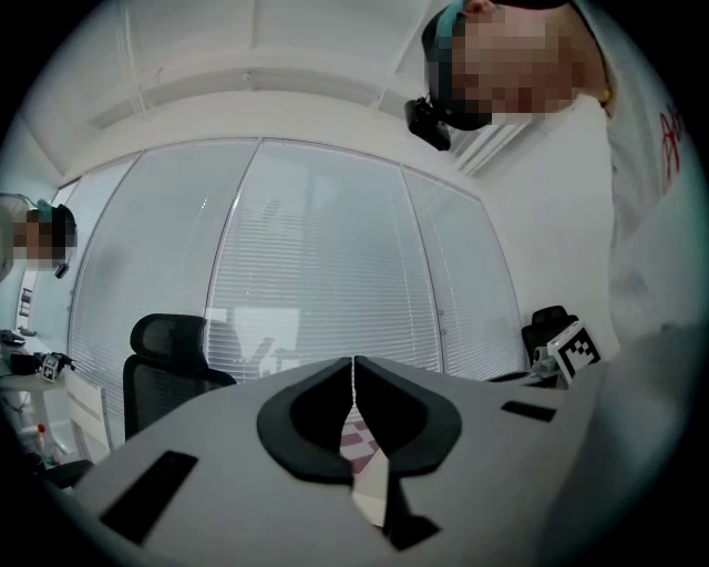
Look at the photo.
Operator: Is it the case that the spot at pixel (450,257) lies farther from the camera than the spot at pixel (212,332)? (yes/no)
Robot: Yes
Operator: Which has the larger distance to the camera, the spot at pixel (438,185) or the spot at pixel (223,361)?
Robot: The spot at pixel (438,185)
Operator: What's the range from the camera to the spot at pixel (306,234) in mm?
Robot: ~777 mm
